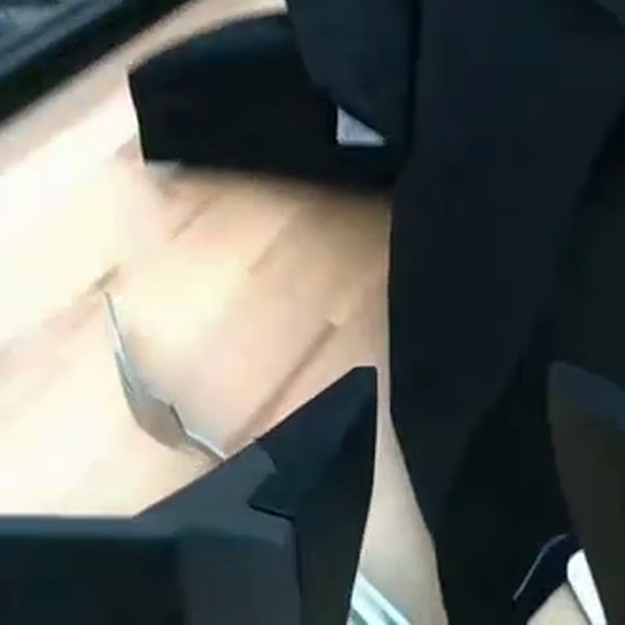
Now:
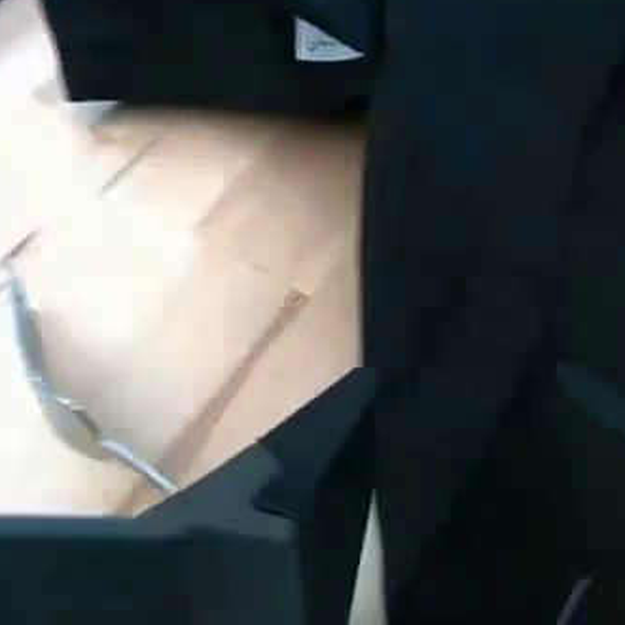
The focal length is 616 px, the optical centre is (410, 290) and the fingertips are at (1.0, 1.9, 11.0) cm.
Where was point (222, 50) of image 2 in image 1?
[275, 132]
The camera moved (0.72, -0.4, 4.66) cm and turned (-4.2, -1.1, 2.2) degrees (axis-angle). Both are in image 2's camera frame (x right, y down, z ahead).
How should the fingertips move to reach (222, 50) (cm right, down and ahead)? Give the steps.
Match in image 1: (275, 132)
Lens distortion: small
With the camera's turn undone = (275, 132) rotated by (4.2, 1.1, -2.2) degrees = (278, 89)
Disparity in x = 278 - 222 = 56 px
Pixels from centre = 278 - 410 = -132 px
Depth = (focal length * move right - pixels from centre * move ahead) / disparity = (616 * 0.72 - (-132) * 4.66) / 56 = (443.52 - (-615.12)) / 56 = 1058.64 / 56 = 18.9 cm
Right of the camera = (x - centre x) * depth / focal length = (222 - 410) * 18.9 / 616 = -5.8 cm
Down from the camera = (y - centre y) * depth / focal length = (50 - 290) * 18.9 / 616 = -7.4 cm
From the fingertips = (right, down, depth) - fingertips = (-5.8, -7.4, 18.9) - (1.0, 1.9, 11.0) = (-6.8, -9.3, 7.9) cm
Would the fingertips close on that exact spot? no
